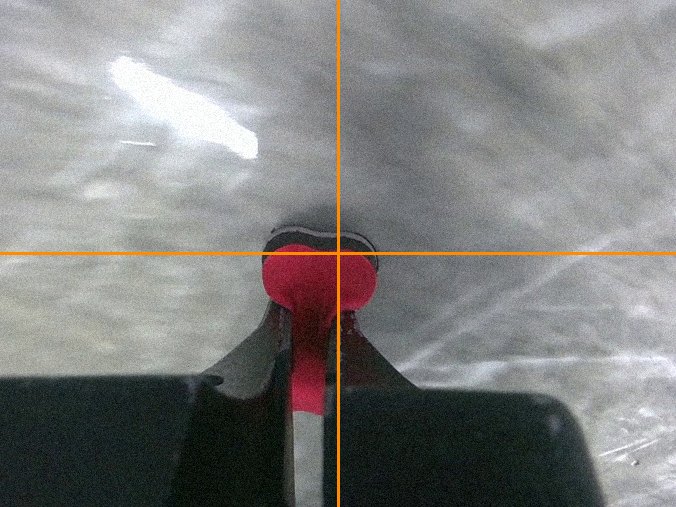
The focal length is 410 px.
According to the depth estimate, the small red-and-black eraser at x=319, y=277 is 12.3 cm from the camera.
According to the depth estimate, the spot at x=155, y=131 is 12.7 cm from the camera.
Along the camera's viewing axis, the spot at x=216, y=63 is 11.8 cm out.
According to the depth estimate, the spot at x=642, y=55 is 12.0 cm from the camera.
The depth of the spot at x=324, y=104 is 12.4 cm.
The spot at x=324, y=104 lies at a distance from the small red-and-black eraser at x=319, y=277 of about 5.2 cm.
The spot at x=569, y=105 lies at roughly 12.6 cm from the camera.
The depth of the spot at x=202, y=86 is 12.1 cm.
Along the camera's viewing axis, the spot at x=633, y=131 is 13.1 cm out.
